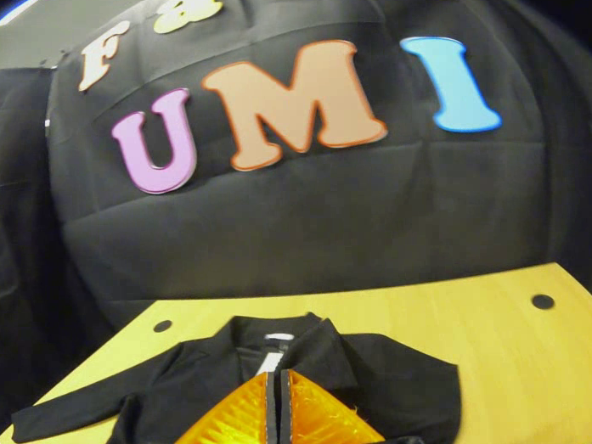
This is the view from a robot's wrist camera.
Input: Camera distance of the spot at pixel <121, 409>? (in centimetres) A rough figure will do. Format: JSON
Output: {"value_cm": 27}
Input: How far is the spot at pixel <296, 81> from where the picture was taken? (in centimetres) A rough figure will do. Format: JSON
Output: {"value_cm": 56}
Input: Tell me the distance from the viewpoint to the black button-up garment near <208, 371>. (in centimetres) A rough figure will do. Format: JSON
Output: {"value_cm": 37}
